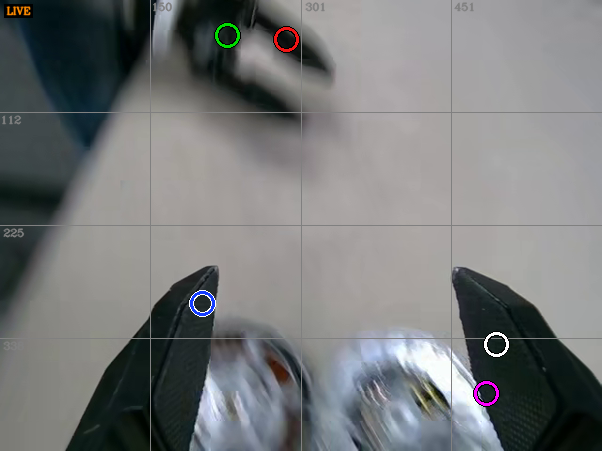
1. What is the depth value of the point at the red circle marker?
266 mm.
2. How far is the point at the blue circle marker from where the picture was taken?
92 mm.
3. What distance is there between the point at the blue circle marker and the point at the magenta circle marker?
71 mm.
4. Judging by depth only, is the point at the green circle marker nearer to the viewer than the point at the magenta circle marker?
Nope.
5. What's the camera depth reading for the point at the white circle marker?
81 mm.
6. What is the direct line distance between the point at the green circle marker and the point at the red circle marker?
43 mm.
